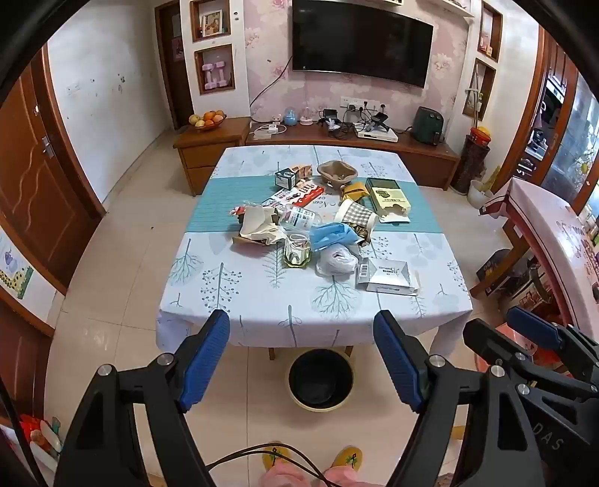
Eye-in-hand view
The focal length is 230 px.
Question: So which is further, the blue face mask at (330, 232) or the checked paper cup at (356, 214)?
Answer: the checked paper cup

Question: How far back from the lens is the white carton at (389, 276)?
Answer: 16.6 inches

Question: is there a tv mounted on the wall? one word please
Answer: yes

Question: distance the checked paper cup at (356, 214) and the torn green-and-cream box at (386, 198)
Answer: 5.0 inches

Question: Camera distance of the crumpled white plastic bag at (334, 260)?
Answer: 16.6 inches

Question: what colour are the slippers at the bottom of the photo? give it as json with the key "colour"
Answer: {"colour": "yellow"}

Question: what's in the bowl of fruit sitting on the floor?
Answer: the fruit bowl is on a wooden cabinet, not the floor; it has round orange and yellowish fruit

